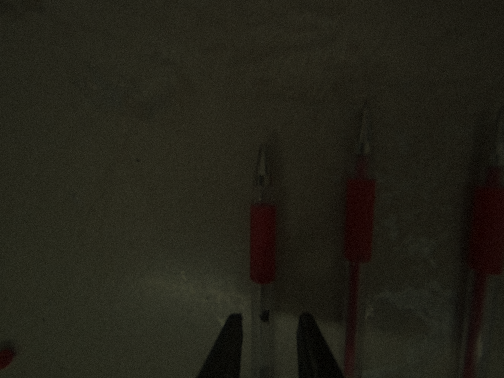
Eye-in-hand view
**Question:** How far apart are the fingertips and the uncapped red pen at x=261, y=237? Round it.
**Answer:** About 3 centimeters.

